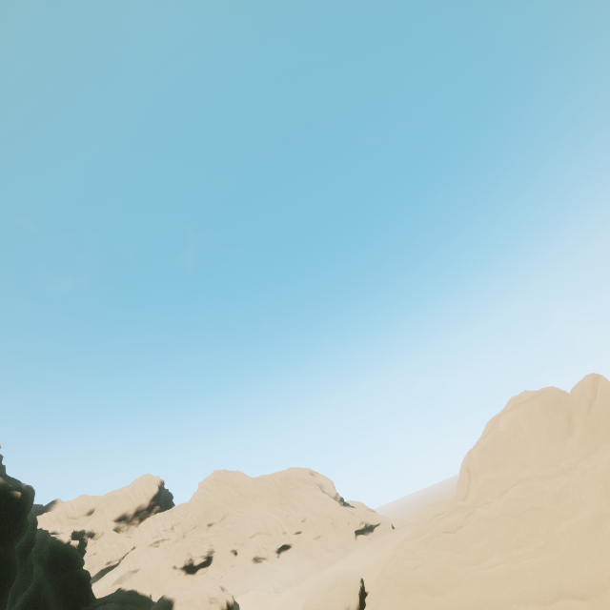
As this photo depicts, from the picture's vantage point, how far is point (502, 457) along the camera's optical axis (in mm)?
17281

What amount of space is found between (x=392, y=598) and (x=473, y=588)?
12.3 ft

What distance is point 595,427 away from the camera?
14.3 meters

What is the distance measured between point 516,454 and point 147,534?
253 ft

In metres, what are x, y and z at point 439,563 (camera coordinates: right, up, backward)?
(6.27, -12.04, -14.19)

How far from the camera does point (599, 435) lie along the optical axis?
14047mm

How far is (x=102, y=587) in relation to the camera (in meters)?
54.5

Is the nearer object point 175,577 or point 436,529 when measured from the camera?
point 436,529

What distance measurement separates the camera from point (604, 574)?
10.5 metres

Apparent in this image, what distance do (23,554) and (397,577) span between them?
32.2 m

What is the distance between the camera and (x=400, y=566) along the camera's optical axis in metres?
15.3

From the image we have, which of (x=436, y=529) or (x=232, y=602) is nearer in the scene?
(x=436, y=529)

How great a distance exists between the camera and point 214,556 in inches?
2333

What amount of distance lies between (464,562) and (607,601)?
517 cm

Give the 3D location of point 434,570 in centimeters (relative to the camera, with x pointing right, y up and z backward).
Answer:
(587, -1206, -1385)

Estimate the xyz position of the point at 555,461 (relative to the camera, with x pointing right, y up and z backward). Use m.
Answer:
(12.46, -7.81, -15.19)

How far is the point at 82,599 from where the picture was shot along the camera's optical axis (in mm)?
35594

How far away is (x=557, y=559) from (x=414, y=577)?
5.93m

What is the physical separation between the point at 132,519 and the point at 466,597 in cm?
8837

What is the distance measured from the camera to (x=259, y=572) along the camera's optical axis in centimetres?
5378

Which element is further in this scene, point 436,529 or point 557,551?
point 436,529

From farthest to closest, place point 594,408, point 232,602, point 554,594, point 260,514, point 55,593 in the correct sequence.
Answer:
point 260,514 > point 55,593 > point 232,602 > point 594,408 > point 554,594

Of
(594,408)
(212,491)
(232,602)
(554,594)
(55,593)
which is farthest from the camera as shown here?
(212,491)
